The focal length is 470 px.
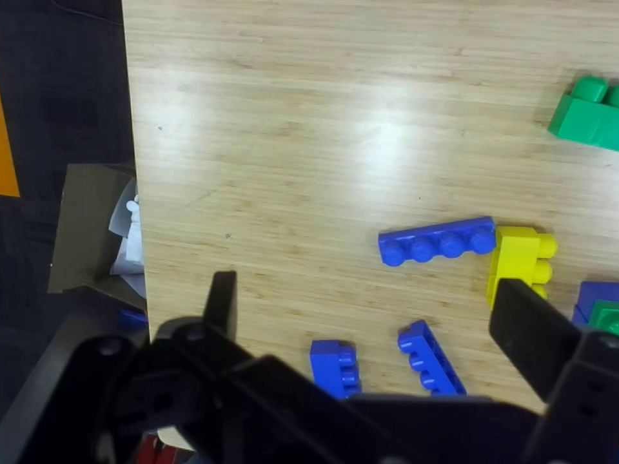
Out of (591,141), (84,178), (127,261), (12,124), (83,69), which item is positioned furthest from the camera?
(12,124)

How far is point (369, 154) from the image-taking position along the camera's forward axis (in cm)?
54.9

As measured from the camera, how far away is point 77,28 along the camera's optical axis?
4.804ft

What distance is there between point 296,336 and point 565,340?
1.862 feet

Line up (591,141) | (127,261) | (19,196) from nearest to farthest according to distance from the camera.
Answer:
(591,141) → (127,261) → (19,196)

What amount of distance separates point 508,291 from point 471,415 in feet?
0.233

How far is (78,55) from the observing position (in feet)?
4.925

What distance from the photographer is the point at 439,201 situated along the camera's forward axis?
1.828 ft

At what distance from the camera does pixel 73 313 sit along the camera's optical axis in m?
1.365

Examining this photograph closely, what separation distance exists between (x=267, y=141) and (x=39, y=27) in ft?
4.432

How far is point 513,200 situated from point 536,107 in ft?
0.334

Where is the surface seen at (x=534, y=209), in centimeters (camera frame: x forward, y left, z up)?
(54.2, -25.0, 2.5)

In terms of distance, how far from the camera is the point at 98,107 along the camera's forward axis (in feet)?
5.147

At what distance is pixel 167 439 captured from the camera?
83.1 cm

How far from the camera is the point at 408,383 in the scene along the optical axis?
2.211ft

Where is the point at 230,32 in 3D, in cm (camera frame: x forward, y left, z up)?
(51.9, 8.8, 22.0)

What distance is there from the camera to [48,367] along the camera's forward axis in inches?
46.12

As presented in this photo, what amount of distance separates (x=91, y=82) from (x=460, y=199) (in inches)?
55.36

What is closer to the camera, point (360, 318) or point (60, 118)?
point (360, 318)

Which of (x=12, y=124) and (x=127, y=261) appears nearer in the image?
(x=127, y=261)

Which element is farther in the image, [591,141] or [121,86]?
[121,86]

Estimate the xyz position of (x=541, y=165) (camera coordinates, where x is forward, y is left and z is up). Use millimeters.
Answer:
(522, -247, 72)

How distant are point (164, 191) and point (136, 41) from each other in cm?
18.4
